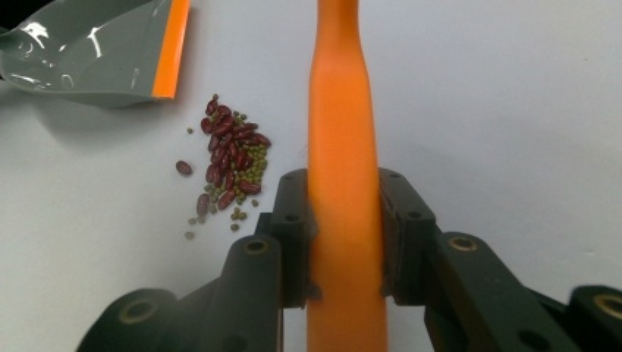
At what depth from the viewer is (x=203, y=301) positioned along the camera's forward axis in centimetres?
6.3

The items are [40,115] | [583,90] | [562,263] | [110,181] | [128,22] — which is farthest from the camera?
[128,22]

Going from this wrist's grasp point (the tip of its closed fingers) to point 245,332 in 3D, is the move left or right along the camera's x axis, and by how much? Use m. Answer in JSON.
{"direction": "left", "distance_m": 0.018}

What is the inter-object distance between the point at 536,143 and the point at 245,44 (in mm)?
253

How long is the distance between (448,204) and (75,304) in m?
0.23

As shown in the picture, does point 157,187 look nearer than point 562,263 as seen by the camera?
No

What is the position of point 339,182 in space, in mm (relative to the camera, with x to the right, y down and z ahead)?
(8, 2, 90)

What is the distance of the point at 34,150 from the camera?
0.930ft

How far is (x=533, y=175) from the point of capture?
0.18 m

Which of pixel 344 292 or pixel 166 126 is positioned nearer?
pixel 344 292

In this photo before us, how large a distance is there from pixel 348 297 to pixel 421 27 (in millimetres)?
261

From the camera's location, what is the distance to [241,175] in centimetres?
22.1

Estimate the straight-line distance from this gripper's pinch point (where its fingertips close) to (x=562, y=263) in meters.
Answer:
0.13

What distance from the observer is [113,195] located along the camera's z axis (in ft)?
0.78

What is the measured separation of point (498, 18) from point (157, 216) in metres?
0.31

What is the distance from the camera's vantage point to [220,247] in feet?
0.65

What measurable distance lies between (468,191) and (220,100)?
20.3 centimetres

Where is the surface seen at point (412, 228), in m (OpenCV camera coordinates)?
(0.024, 0.012, 0.074)

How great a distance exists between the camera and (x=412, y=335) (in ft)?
0.51

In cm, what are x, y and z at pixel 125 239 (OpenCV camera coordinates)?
(-12.5, 4.4, 21.4)

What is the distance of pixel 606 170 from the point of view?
0.18 meters

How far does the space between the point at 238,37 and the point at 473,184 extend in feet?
0.83

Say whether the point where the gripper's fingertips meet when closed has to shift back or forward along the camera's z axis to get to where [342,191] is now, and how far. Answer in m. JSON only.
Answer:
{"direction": "back", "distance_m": 0.023}

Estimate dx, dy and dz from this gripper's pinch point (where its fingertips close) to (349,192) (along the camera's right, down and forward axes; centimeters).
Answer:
(0.2, -0.2, -2.3)

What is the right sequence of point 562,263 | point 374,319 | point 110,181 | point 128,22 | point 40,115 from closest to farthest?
1. point 374,319
2. point 562,263
3. point 110,181
4. point 40,115
5. point 128,22

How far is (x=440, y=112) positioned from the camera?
221mm
